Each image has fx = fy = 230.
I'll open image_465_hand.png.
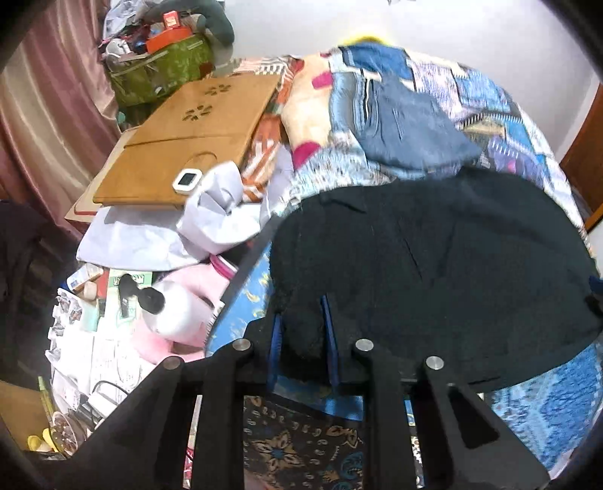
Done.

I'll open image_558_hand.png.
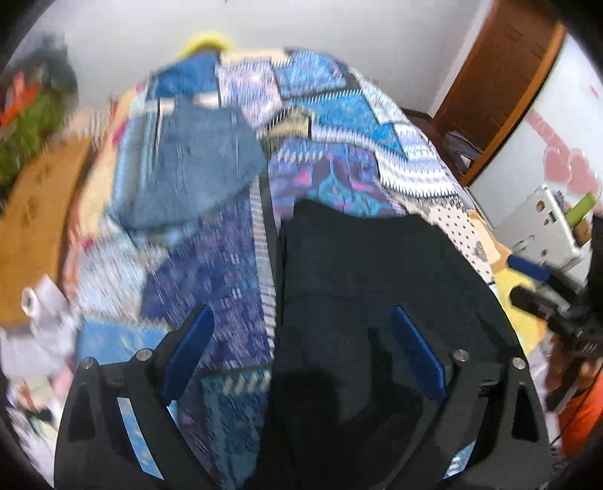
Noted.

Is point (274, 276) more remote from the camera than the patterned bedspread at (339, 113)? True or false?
false
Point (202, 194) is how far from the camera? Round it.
approximately 0.33 metres
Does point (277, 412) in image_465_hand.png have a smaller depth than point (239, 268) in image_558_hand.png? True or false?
true
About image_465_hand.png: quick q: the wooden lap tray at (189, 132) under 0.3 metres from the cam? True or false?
false
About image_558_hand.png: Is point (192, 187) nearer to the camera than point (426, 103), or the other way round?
point (192, 187)
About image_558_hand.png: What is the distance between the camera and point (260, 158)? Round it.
approximately 0.36 metres
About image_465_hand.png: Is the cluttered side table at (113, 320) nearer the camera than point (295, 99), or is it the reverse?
the cluttered side table at (113, 320)
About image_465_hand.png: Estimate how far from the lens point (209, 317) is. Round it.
approximately 0.26 metres
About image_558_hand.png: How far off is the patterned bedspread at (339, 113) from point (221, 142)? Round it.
approximately 0.31 metres
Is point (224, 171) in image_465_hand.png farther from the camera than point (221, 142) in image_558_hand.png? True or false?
false
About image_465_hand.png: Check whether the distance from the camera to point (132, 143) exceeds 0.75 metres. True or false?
false
